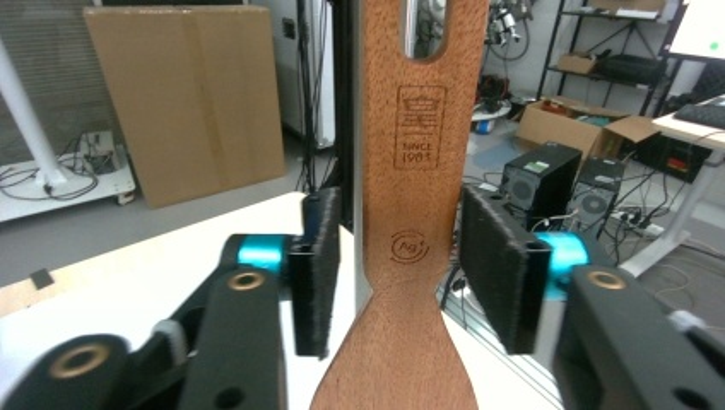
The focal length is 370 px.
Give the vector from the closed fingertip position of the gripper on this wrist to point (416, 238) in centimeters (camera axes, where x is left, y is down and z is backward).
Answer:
(-0.5, 0.2, 1.4)

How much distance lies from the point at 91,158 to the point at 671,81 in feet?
11.073

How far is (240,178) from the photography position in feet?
6.760

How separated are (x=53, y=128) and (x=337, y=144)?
176.7cm

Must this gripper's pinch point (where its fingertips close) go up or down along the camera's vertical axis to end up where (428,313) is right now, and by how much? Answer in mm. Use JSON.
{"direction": "down", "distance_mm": 26}

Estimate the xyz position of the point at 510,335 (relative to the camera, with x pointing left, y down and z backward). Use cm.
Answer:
(-3.1, 2.7, -7.7)

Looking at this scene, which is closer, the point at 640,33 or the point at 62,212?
the point at 62,212

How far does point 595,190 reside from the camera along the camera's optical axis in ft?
4.661

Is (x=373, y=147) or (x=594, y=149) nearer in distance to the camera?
(x=373, y=147)

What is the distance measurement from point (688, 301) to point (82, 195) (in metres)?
2.629

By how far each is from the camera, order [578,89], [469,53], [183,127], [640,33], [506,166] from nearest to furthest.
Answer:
[469,53]
[506,166]
[183,127]
[640,33]
[578,89]

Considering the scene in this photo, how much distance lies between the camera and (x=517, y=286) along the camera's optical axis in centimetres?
7.3

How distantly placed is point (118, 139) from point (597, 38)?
324.3 cm

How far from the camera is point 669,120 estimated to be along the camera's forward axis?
45.86 inches

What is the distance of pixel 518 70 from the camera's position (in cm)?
303.4

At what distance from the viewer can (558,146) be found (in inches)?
66.91

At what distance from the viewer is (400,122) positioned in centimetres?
8.8

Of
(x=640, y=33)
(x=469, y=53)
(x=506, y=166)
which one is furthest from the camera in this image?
(x=640, y=33)

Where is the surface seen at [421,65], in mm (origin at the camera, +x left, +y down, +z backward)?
(-13, -31, -82)

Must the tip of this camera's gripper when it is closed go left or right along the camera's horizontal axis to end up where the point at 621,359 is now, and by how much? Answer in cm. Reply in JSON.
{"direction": "right", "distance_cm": 2.7}

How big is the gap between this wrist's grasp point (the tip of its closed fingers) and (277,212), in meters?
0.612

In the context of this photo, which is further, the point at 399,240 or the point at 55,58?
the point at 55,58

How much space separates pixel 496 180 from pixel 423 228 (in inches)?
86.70

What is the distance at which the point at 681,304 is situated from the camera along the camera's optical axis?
1342 mm

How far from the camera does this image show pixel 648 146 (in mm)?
2224

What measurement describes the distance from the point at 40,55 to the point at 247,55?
1.134 meters

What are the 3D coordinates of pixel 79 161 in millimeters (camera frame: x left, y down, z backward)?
(1568, -238, -2045)
